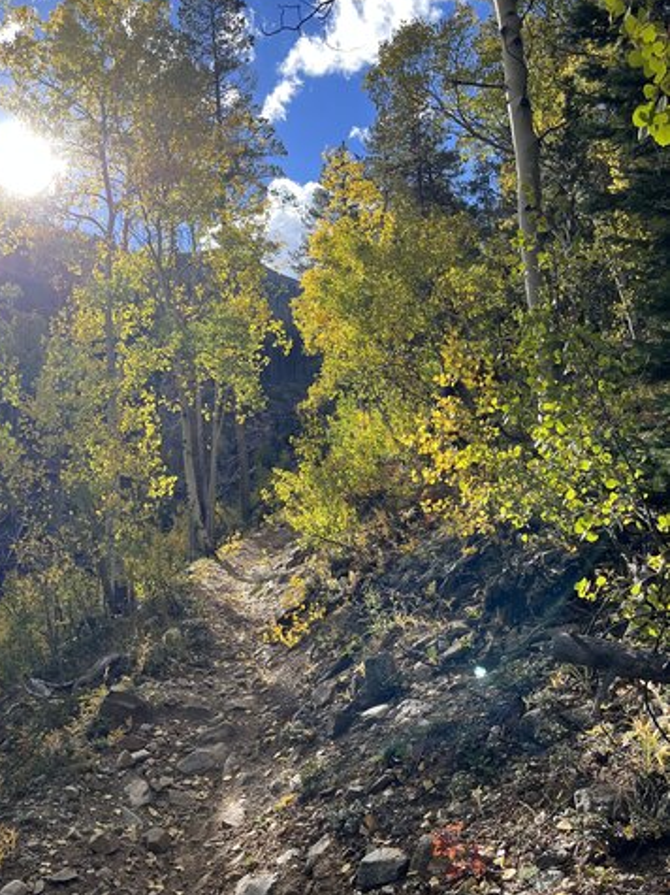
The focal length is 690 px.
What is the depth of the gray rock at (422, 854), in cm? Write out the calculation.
Edge pixels: (429, 833), (417, 873)
Actual span ≈ 27.0 cm
Span in pixels = √((429 − 417)² + (873 − 833)²) = 42 px
Distance from the camera = focal length × actual span ÷ span in pixels = 690 × 27.0 ÷ 42 = 443.6 cm
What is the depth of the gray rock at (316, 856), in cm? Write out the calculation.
Edge pixels: (330, 837), (304, 869)
Actual span ≈ 30.3 cm
Span in pixels = √((330 − 304)² + (869 − 837)²) = 41 px
Distance from the camera = focal length × actual span ÷ span in pixels = 690 × 30.3 ÷ 41 = 509.9 cm
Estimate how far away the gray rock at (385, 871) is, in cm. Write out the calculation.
Edge pixels: (357, 869), (407, 869)
Actual span ≈ 32.9 cm
Span in pixels = 407 − 357 = 50 px
Distance from the camera = focal length × actual span ÷ span in pixels = 690 × 32.9 ÷ 50 = 454.0 cm
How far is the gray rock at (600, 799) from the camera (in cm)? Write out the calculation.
Edge pixels: (573, 798), (622, 806)
Actual span ≈ 29.1 cm
Span in pixels = √((622 − 573)² + (806 − 798)²) = 50 px
Distance from the camera = focal length × actual span ÷ span in pixels = 690 × 29.1 ÷ 50 = 401.6 cm
